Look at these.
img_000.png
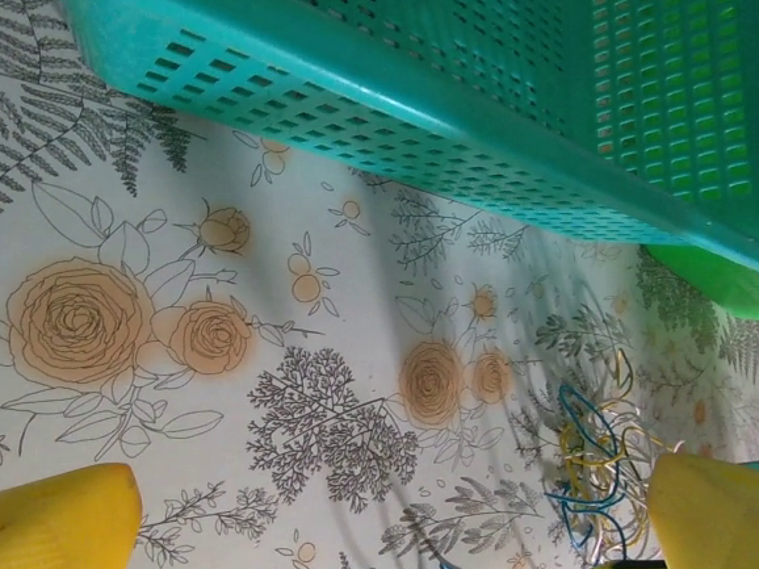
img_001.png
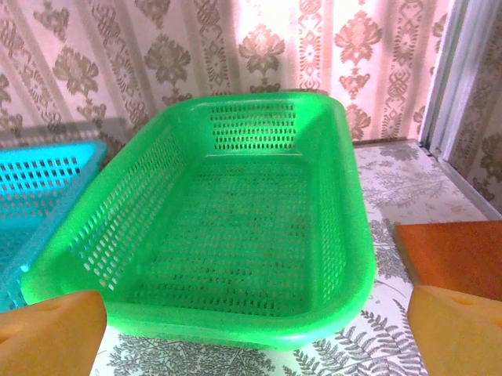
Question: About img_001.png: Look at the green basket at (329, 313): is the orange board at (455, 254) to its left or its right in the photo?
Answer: right

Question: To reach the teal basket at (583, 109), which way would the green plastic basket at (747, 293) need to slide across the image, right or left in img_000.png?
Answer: left

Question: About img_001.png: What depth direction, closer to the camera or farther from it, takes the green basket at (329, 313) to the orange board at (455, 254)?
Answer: farther

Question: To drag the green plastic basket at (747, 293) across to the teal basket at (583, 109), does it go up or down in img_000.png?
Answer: up

